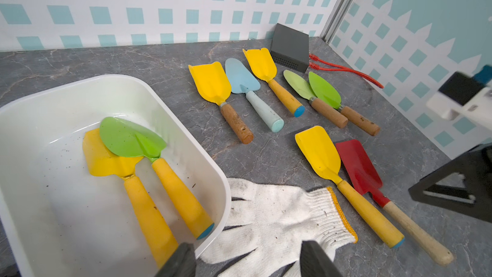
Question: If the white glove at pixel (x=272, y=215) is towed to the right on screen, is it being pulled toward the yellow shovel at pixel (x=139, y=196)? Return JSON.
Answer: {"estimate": "no"}

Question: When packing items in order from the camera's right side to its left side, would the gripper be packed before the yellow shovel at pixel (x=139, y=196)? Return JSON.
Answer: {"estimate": "yes"}

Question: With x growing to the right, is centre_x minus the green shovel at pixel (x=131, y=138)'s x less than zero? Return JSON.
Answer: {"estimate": "no"}

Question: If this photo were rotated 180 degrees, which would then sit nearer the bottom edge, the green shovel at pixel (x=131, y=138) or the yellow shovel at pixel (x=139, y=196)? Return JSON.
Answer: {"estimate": "the green shovel"}

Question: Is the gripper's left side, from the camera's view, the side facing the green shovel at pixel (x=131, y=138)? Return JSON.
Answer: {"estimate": "yes"}

